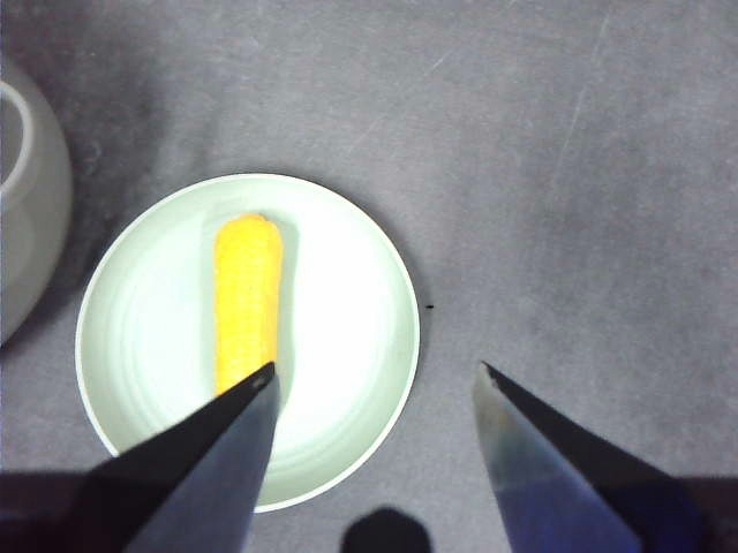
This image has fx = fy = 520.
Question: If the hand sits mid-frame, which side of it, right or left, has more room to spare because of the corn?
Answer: Right

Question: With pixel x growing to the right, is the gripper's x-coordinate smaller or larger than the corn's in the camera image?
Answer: Larger

